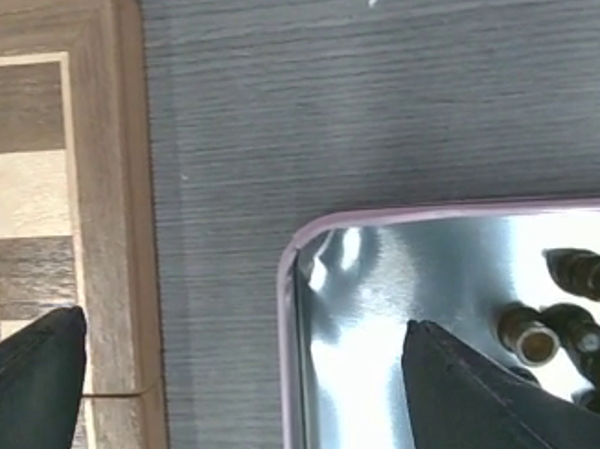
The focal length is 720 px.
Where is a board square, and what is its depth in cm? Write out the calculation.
Position in the image: (21, 92)
Endpoints: (19, 64), (25, 150)
Size in the image = sqrt((25 - 19)^2 + (150 - 64)^2) = 86 px
True size ≈ 3.0 cm
Distance from the camera = focal length * true size / size in the image = 720 * 3.0 / 86 = 25.1 cm
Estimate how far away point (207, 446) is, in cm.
27.8
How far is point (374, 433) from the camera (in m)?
0.264
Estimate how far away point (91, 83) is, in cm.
24.4
